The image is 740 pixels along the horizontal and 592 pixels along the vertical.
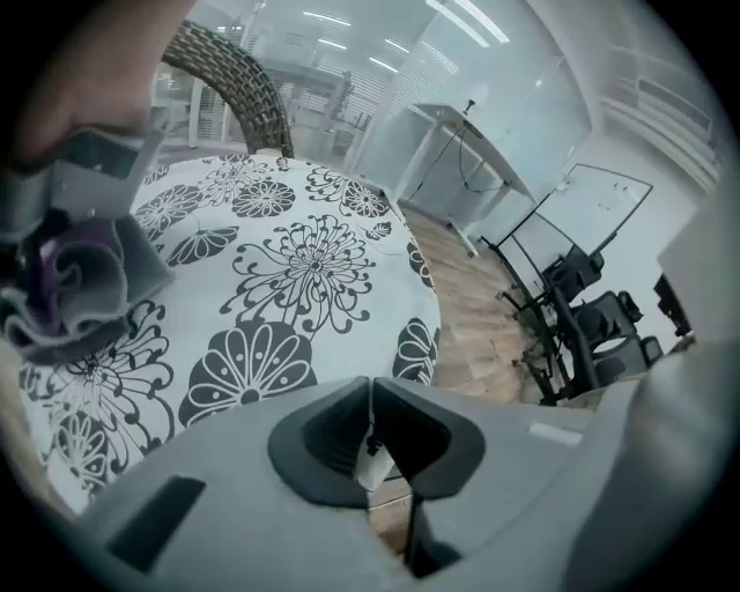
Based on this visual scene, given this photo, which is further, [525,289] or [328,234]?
[525,289]

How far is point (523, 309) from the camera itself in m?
1.282

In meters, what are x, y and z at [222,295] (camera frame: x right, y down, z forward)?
(-0.102, 0.002, 0.100)

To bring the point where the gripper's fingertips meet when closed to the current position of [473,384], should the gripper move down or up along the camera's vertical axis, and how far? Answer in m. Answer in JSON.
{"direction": "down", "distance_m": 0.343}

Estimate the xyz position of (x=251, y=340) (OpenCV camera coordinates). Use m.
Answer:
(-0.071, 0.029, 0.091)

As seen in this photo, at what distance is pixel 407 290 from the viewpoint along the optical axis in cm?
14.1

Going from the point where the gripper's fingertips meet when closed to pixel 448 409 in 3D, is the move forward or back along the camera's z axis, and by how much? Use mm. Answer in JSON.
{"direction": "back", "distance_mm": 47}

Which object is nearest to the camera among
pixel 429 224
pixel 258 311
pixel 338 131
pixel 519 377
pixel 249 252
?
pixel 258 311

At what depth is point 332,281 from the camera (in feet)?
0.428

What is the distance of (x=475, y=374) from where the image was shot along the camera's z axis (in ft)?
2.211

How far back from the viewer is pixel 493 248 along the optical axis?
2048 mm

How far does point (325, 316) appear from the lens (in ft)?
0.372

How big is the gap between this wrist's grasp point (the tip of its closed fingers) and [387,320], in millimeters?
35

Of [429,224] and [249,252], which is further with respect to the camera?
[429,224]

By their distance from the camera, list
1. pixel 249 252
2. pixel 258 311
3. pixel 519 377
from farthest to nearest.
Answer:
pixel 519 377, pixel 249 252, pixel 258 311

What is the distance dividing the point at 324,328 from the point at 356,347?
0.024 meters

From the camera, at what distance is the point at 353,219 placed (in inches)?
7.12

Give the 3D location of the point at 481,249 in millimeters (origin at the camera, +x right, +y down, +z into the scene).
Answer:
(1311, -505, 1837)

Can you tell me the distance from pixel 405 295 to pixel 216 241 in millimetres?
169

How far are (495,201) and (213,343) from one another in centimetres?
199.1

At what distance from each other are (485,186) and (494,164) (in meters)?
0.362

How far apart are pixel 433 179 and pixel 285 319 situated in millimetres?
1725

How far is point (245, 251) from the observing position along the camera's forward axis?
124mm

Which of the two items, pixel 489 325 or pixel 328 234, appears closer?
pixel 328 234

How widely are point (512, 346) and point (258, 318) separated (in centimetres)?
136.8

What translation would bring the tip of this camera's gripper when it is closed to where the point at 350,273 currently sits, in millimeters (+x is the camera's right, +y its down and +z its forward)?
(-24, -68, 30)

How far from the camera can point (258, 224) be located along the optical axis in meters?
0.145
